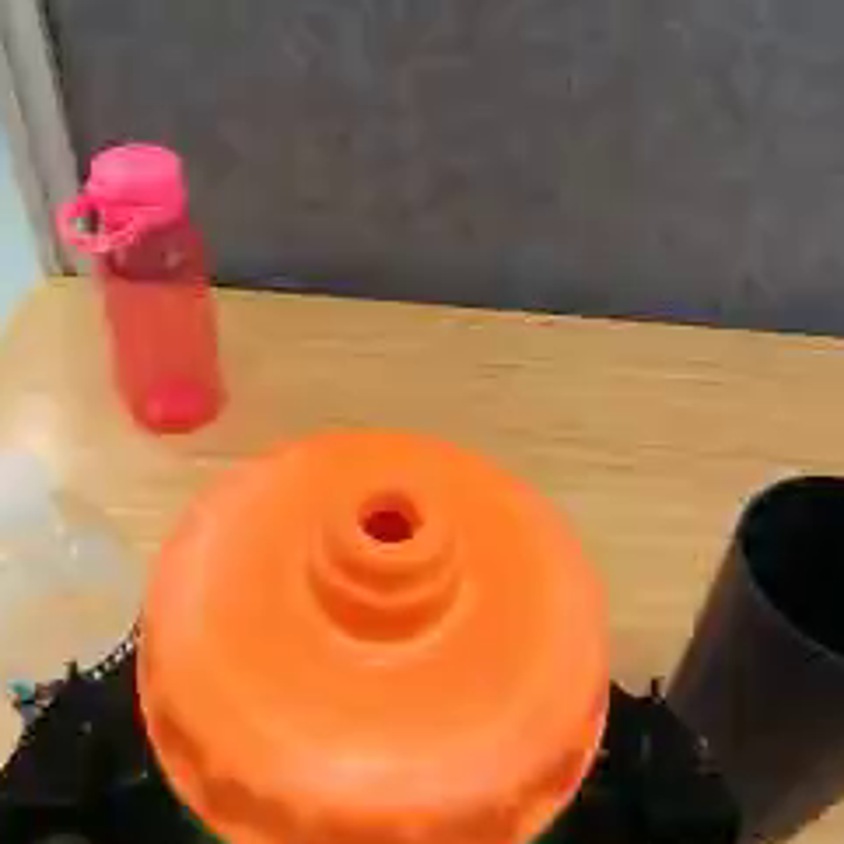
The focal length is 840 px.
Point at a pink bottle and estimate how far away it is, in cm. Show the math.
Location: (162, 327)
Endpoints: (109, 147), (180, 432)
Size in the image = sqrt((180 - 109)^2 + (432 - 147)^2) = 294 px
Physical size ≈ 17.4 cm
Depth = focal length * physical size / size in the image = 840 * 17.4 / 294 = 49.7 cm
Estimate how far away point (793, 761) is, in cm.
29.0
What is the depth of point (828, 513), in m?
0.31
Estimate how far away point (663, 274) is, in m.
0.65
